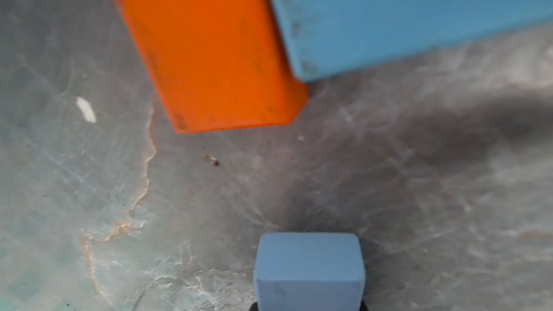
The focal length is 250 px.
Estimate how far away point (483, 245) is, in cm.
6.3
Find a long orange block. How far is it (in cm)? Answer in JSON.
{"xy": [193, 5], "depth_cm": 4.0}
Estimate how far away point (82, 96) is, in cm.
7.8
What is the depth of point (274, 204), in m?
0.077
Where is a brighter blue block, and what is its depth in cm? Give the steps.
Position in the image: (309, 276)
Endpoints: (258, 306), (359, 306)
Size in the image = 359 - 258 = 101 px
Real size ≈ 2.8 cm
Depth = focal length · real size / size in the image = 250 · 2.8 / 101 = 6.9 cm
